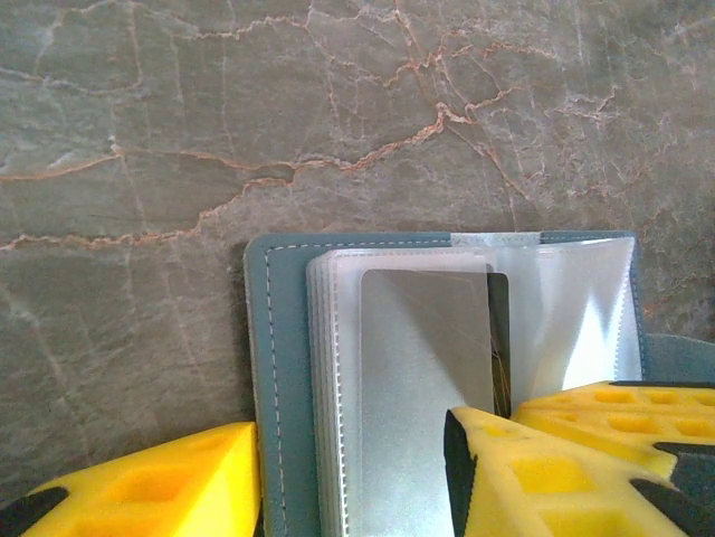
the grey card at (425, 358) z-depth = 11.3 cm
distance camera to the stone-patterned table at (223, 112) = 9.5 cm
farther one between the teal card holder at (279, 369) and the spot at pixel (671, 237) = the spot at pixel (671, 237)
